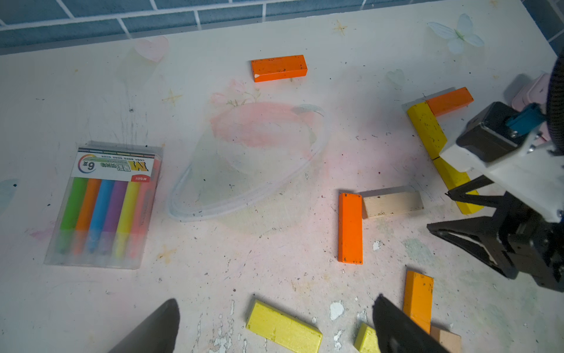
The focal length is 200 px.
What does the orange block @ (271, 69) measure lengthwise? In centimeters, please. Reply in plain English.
The maximum extent of the orange block @ (271, 69) is roughly 9 cm.
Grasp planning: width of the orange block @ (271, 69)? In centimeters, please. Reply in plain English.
For the orange block @ (271, 69), the width is 3 cm.
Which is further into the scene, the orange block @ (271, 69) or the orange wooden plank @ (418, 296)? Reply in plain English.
Between the orange block @ (271, 69) and the orange wooden plank @ (418, 296), the greater distance from the camera belongs to the orange block.
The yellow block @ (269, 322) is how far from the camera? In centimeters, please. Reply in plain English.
In this image, the depth of the yellow block @ (269, 322) is roughly 23 cm.
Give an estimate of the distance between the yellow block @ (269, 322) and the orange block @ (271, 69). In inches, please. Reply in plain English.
The real-world distance between the yellow block @ (269, 322) and the orange block @ (271, 69) is approximately 13 in.
